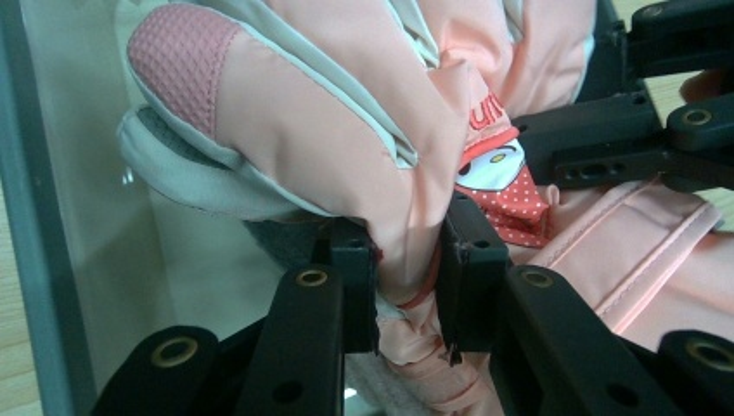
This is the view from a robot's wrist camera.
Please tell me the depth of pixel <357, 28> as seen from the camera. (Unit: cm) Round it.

About 7 cm from the camera.

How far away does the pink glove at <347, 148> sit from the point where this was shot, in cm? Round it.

Approximately 7 cm.

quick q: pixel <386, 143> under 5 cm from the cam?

No

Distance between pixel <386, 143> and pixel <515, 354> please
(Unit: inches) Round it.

Best guess: 2 in.

